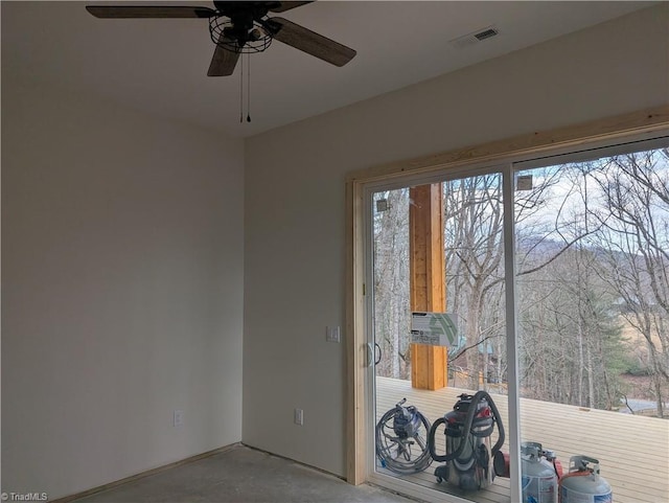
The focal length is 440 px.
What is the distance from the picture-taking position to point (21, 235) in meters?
2.94

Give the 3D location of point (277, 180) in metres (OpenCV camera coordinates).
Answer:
(-0.52, -0.65, 4.04)

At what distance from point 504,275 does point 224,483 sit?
8.26 ft

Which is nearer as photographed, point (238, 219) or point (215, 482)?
point (215, 482)

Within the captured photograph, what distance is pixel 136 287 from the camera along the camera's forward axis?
3498 mm

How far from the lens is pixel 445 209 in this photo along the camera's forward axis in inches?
121

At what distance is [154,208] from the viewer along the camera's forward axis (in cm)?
365

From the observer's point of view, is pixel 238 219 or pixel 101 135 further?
pixel 238 219

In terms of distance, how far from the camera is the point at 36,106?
3043 mm

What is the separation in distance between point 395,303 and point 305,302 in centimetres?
83

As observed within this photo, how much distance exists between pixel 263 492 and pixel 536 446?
187 centimetres

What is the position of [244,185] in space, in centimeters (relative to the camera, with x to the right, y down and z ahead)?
(-89, -64, 434)

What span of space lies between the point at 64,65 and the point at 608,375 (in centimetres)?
373

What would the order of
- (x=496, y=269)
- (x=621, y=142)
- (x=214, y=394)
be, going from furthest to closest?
(x=214, y=394) > (x=496, y=269) > (x=621, y=142)

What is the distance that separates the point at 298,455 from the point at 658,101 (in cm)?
344

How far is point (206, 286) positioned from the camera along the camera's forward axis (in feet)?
13.1

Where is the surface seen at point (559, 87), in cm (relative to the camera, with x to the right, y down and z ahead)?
(128, -94, 252)

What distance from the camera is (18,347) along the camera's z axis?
114 inches

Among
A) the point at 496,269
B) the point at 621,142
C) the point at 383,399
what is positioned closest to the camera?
the point at 621,142

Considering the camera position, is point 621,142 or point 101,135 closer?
point 621,142

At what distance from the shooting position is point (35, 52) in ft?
8.64

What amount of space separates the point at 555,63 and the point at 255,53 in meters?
1.75

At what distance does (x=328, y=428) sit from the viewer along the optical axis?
3.50m
